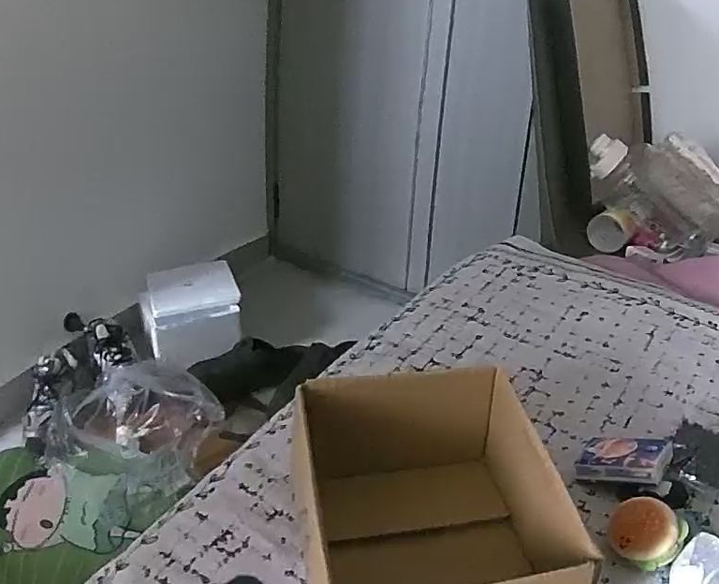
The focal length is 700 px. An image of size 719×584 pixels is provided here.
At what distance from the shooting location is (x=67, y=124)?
131.5 centimetres

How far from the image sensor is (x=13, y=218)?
4.175 ft

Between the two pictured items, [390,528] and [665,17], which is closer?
[390,528]

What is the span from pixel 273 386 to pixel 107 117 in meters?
0.676

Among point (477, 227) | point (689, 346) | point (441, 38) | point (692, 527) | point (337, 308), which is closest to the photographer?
point (692, 527)

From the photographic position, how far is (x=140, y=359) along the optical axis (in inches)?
57.24

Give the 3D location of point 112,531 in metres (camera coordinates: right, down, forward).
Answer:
(-0.428, 0.377, 1.072)

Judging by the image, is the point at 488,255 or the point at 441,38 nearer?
the point at 488,255

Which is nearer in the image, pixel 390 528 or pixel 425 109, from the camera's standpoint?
pixel 390 528

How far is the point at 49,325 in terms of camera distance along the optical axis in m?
1.418

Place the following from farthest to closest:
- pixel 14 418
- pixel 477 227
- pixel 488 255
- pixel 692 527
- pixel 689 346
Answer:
pixel 477 227, pixel 14 418, pixel 488 255, pixel 689 346, pixel 692 527

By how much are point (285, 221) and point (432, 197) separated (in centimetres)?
48.3

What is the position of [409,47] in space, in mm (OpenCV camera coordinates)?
(92, -550, 1496)

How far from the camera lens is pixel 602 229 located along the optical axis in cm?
102.0

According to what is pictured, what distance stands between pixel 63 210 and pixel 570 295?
3.488ft

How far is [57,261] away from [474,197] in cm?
91.9

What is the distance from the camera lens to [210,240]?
1.770m

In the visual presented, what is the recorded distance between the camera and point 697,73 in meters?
1.149

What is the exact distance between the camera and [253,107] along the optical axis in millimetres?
1746

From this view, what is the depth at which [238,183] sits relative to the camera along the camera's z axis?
1.792 m

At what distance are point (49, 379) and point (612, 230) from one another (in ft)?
3.472

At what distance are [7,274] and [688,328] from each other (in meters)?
1.234

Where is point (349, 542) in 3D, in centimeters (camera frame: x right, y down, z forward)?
(-1.1, 18.0, 48.4)
